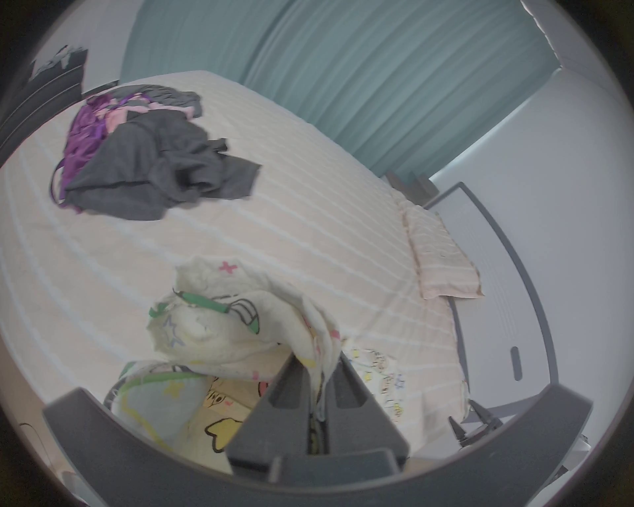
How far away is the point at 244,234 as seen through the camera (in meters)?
0.31

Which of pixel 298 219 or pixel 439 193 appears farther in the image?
pixel 439 193

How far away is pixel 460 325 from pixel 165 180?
1.24 metres

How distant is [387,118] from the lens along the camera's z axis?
1.04m

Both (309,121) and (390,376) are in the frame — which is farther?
(309,121)

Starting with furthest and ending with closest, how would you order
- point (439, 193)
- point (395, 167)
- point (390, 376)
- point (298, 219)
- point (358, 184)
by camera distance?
point (395, 167), point (439, 193), point (358, 184), point (298, 219), point (390, 376)

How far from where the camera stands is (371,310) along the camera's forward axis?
0.41 meters

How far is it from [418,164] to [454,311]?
1.29m

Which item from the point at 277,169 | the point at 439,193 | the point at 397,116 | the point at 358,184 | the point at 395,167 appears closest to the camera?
the point at 277,169

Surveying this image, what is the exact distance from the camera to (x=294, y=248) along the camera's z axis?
1.204 ft

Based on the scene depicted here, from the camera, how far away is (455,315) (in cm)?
74.1

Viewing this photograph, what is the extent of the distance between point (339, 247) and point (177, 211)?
1.250 ft

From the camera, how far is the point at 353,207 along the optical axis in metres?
0.63

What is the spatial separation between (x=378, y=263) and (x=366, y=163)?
3.929 ft

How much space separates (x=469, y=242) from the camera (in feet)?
2.74

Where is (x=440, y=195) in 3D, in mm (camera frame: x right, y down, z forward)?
(1021, -480, 1175)

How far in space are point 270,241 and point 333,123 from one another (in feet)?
4.18

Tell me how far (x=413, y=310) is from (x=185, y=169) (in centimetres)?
71.8

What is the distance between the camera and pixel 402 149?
1.24m

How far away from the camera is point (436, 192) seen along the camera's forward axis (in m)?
1.23

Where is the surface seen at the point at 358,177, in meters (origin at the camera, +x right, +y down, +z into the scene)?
(0.231, -0.415, 0.872)

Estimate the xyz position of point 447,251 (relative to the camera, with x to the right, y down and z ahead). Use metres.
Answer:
(0.707, -0.012, 0.782)

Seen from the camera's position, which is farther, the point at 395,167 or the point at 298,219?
the point at 395,167
